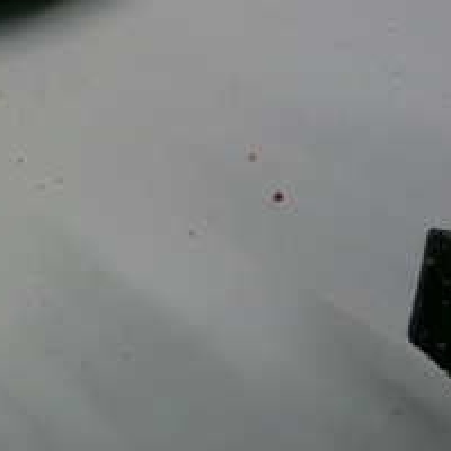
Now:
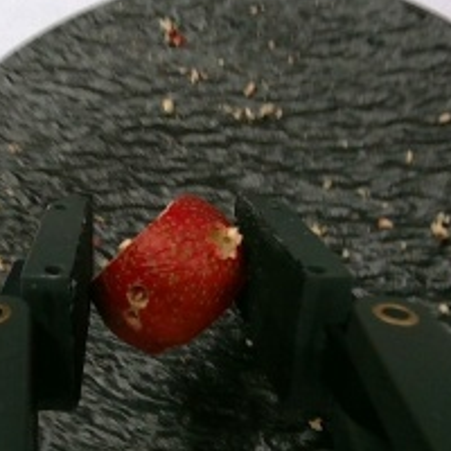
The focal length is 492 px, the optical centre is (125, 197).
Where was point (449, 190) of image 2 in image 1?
out of view
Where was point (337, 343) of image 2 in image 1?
on the gripper
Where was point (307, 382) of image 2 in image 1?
on the gripper
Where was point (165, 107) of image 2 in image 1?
out of view
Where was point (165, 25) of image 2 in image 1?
out of view
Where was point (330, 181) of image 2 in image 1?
out of view
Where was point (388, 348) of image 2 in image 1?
on the gripper
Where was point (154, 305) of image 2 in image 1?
out of view
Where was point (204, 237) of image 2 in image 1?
out of view
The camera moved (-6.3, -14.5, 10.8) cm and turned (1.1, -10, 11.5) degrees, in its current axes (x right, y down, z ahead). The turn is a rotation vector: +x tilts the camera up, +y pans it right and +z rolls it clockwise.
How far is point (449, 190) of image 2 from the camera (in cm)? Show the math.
In image 1: out of view, so can't triangulate
Depth by eye ≈ 11.4 cm
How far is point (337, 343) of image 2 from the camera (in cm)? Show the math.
In image 1: it moves with the camera, so can't triangulate
Depth by eye ≈ 6.8 cm
